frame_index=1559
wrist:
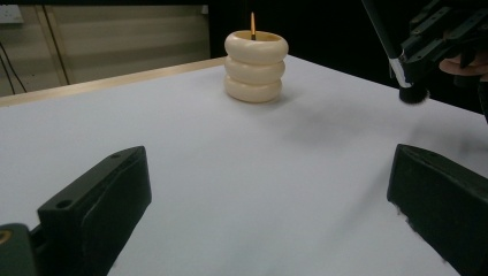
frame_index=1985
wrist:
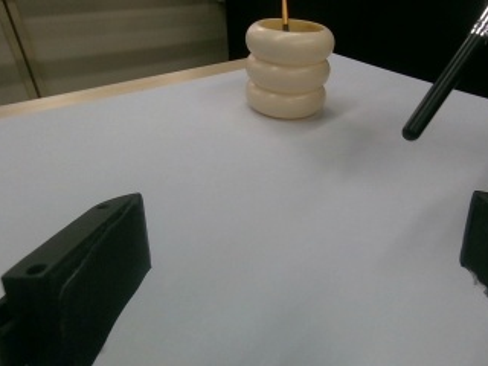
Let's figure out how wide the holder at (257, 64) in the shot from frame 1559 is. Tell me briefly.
About 3.8 inches across.
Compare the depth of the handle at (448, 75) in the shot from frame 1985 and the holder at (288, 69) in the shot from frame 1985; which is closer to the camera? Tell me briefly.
The handle is in front.
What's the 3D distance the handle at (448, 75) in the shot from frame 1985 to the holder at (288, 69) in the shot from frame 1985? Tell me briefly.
roughly 7.7 inches
